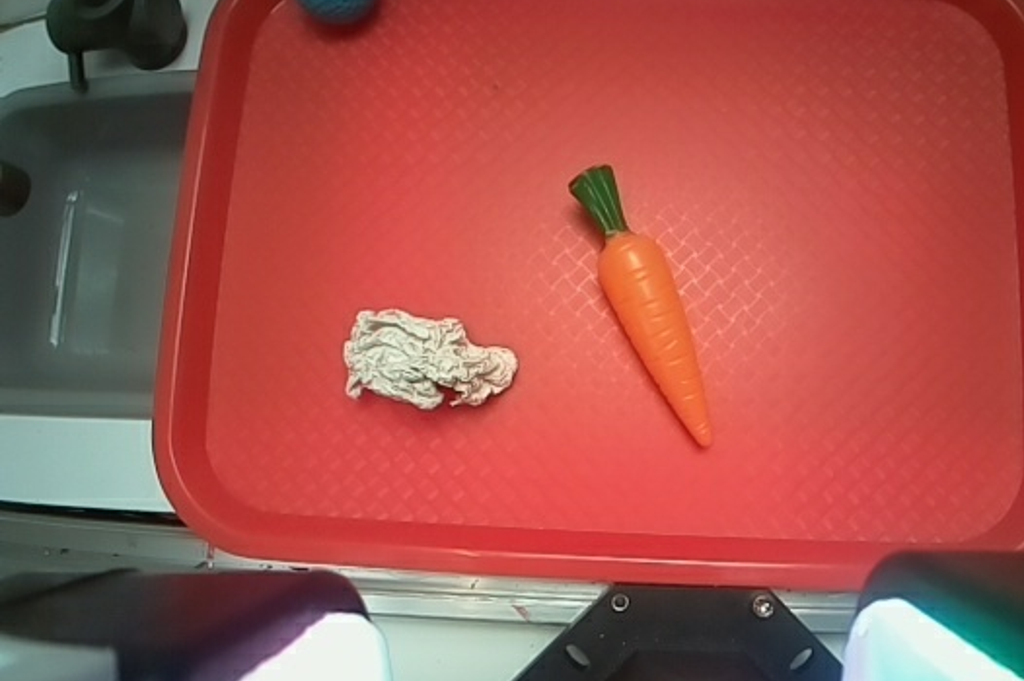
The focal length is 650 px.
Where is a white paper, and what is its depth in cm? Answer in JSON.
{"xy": [425, 358], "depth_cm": 27.1}
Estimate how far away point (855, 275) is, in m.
0.297
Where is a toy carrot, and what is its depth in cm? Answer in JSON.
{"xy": [651, 310], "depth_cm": 27.8}
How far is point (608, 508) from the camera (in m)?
0.290
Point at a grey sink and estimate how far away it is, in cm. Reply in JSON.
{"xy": [78, 259], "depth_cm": 30.9}
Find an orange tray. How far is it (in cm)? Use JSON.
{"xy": [836, 199], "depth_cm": 30.1}
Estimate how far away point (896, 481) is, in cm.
28.8
